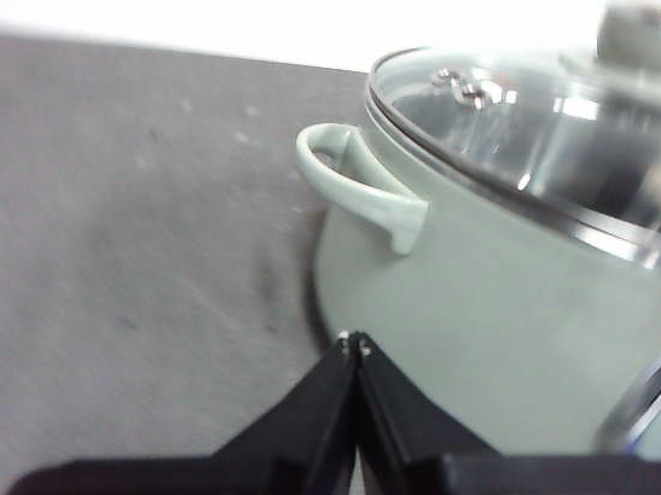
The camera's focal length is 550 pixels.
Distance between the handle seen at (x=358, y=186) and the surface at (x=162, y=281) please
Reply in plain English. Roughly 16.9 centimeters.
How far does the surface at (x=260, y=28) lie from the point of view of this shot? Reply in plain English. The depth is 72.4 centimeters.
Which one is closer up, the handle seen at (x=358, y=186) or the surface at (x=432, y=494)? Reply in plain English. The surface at (x=432, y=494) is closer to the camera.
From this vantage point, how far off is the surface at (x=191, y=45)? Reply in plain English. Approximately 71.4 centimeters.
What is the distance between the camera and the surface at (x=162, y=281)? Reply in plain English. 32.3 centimeters or so.
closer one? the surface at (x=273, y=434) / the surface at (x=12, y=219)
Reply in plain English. The closer one is the surface at (x=273, y=434).
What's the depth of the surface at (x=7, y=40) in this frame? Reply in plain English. It's roughly 60.4 centimeters from the lens.
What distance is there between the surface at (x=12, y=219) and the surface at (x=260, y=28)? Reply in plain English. Straight line: 47.7 centimeters.
